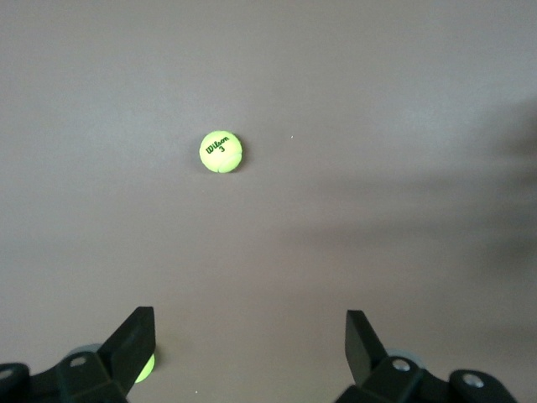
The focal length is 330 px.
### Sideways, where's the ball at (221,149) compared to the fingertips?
0.069 m to the left

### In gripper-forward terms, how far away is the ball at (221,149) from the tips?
0.358 m

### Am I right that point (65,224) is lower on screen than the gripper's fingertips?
no

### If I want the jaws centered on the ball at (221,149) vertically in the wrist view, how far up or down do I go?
0.119 m up

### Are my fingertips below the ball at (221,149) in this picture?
yes

